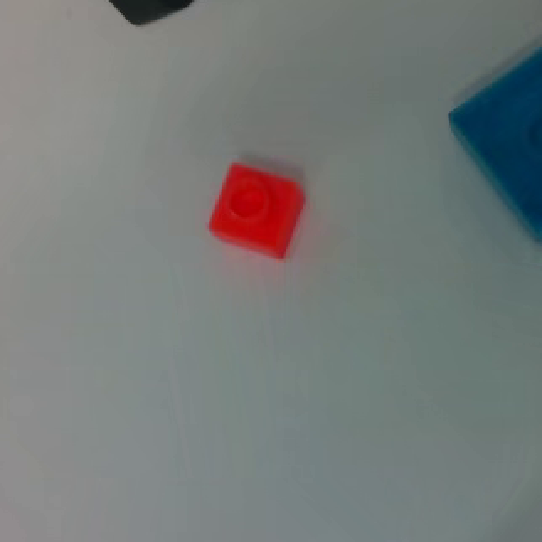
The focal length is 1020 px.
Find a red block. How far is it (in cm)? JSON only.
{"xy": [258, 207], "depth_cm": 22.0}
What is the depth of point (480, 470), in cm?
21.4
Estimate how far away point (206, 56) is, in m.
0.237
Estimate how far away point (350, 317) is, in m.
0.223
